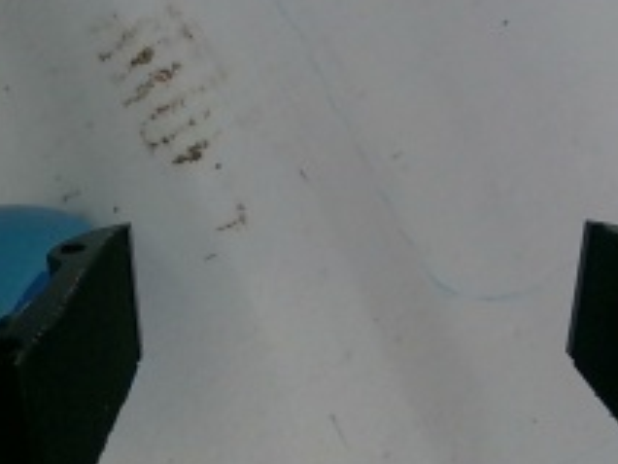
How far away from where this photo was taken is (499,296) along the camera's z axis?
0.878 ft

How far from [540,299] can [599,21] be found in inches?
4.63

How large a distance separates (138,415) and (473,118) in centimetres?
18.8

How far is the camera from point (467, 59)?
0.869 ft

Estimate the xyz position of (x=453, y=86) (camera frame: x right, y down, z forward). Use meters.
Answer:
(0.060, -0.061, 0.265)

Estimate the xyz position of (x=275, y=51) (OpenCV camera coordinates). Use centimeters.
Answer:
(-1.4, -7.6, 26.4)

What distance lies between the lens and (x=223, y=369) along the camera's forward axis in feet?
0.875

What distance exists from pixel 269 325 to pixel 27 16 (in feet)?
0.545

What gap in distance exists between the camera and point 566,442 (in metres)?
0.270

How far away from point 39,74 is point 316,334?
0.160m

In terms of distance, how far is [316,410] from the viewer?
10.54 inches

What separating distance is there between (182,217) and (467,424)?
5.83 inches

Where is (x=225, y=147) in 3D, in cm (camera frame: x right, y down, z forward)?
(-3.5, -3.5, 26.5)

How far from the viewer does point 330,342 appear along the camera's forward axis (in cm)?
26.7

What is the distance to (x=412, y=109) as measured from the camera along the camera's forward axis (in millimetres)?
265

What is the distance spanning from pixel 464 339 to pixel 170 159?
145 mm

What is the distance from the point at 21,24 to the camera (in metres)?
0.263

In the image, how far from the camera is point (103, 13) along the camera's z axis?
263mm
